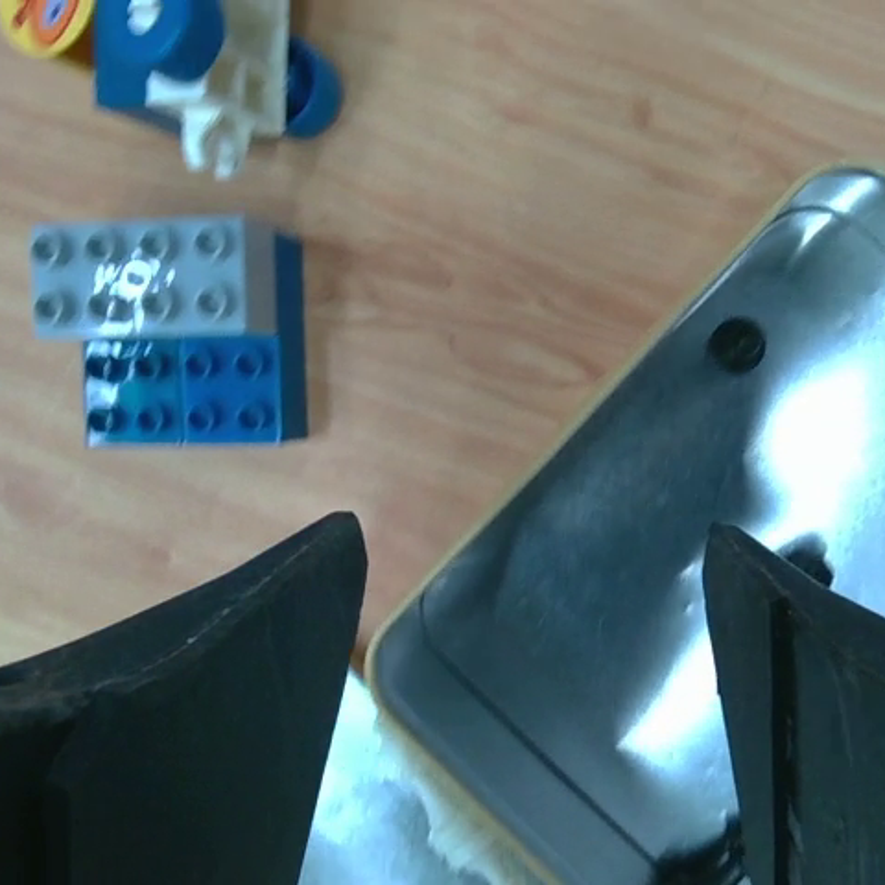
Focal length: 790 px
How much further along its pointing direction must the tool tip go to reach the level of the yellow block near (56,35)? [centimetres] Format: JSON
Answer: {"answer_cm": 14.3}
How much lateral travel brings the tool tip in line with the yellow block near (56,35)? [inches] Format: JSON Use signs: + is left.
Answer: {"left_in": 5.3}
